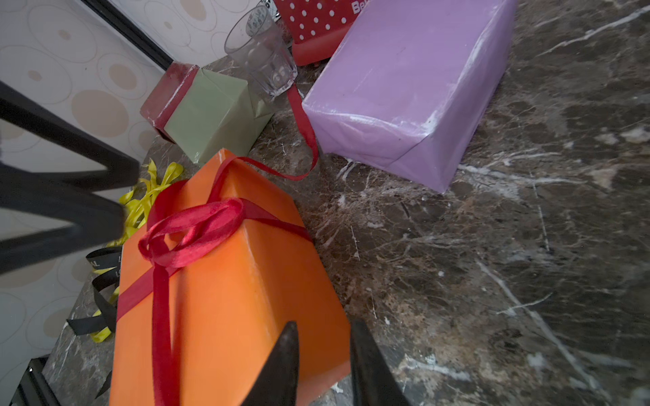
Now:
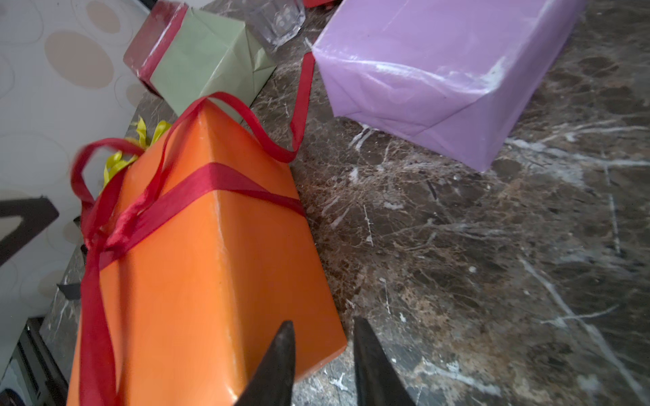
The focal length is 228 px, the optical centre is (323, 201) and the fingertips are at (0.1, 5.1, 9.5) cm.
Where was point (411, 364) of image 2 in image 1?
[396, 361]
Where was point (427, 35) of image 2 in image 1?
[385, 94]
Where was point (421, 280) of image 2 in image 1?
[401, 286]
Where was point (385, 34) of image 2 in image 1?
[356, 94]
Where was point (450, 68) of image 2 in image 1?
[401, 118]
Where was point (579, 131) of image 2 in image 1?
[512, 157]
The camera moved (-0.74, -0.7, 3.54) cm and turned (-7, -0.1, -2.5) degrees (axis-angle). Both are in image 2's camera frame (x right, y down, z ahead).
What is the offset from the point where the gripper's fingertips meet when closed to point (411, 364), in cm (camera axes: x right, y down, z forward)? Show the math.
In image 1: (396, 361)
Lens distortion: small
Without the rotation = (396, 361) rotated by (7, 0.1, 2.5) degrees = (385, 325)
Parallax in y = 325 − 364 = -39 px
Pixels from centre = 325 − 201 = 124 px
Depth = (focal length × move down − pixels from centre × move ahead) ÷ parallax = (228 × (-0.7) − 124 × 3.54) ÷ (-39) = (-159.6 − 438.96) ÷ (-39) = -598.56 ÷ (-39) = 15.3 cm
Right of the camera ≈ 6.0 cm
Down from the camera ≈ 10.2 cm
From the fingertips = (right, down, depth) − fingertips = (6.0, 10.2, 15.3) − (0.1, 5.1, 9.5) = (5.9, 5.1, 5.8) cm
Between the fingers? no
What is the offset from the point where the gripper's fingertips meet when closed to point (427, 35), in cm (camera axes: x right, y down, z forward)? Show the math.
In image 1: (385, 94)
Lens distortion: small
Without the rotation = (385, 94) rotated by (7, 0.1, 2.5) degrees = (395, 61)
Parallax in x = 395 − 427 = -32 px
Pixels from centre = 395 − 323 = 72 px
Depth = (focal length × move right − pixels from centre × move ahead) ÷ parallax = (228 × (-0.74) − 72 × 3.54) ÷ (-32) = (-168.72 − 254.88) ÷ (-32) = -423.6 ÷ (-32) = 13.2 cm
Right of the camera ≈ 6.1 cm
Down from the camera ≈ -9.0 cm
From the fingertips = (right, down, depth) − fingertips = (6.1, -9.0, 13.2) − (0.1, 5.1, 9.5) = (6.0, -14.1, 3.7) cm
Between the fingers? no
